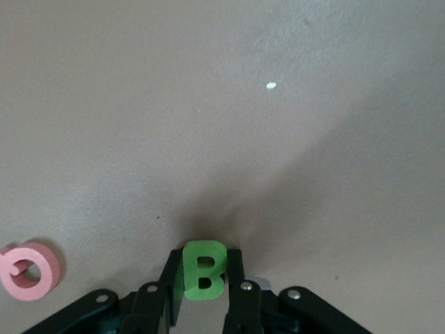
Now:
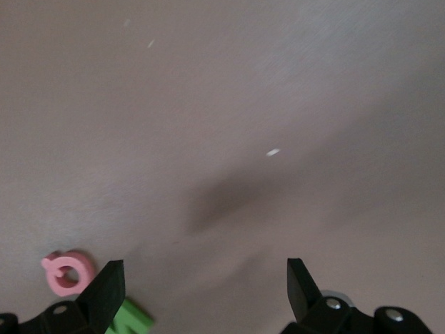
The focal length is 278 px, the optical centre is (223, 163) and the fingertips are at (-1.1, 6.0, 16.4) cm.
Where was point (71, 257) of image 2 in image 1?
[29, 248]
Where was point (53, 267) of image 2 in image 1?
[6, 263]
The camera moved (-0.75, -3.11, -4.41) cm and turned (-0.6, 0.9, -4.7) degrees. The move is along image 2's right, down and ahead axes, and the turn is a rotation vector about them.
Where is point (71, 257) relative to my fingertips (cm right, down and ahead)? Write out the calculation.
Match in image 1: (29, 248)
Lens distortion: small
With the camera's turn undone = (29, 248) rotated by (0.6, -0.9, 4.7) degrees = (17, 229)
Parallax in x = 17 - 71 = -54 px
Pixels from centre = 17 - 223 = -206 px
Depth = (focal length × move right - pixels from centre × move ahead) / parallax = (278 × (-0.75) - (-206) × (-4.41)) / (-54) = (-208.5 - 908.46) / (-54) = -1116.96 / (-54) = 20.7 cm
Right of the camera ≈ -11.5 cm
Down from the camera ≈ 7.1 cm
Offset = (right, down, depth) - fingertips = (-11.5, 7.1, 20.7) - (-1.1, 6.0, 16.4) = (-10.4, 1.1, 4.3) cm
Would closing now pinch that exact spot? no
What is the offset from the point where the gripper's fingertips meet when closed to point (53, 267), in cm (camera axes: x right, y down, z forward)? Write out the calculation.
Match in image 1: (6, 263)
Lens distortion: small
With the camera's turn undone = (6, 263) rotated by (0.6, -0.9, 4.7) degrees = (-8, 243)
Parallax in x = -8 - 53 = -61 px
Pixels from centre = -8 - 223 = -231 px
Depth = (focal length × move right - pixels from centre × move ahead) / parallax = (278 × (-0.75) - (-231) × (-4.41)) / (-61) = (-208.5 - 1018.71) / (-61) = -1227.21 / (-61) = 20.1 cm
Right of the camera ≈ -12.5 cm
Down from the camera ≈ 7.6 cm
Offset = (right, down, depth) - fingertips = (-12.5, 7.6, 20.1) - (-1.1, 6.0, 16.4) = (-11.4, 1.6, 3.7) cm
Would closing now pinch that exact spot? no
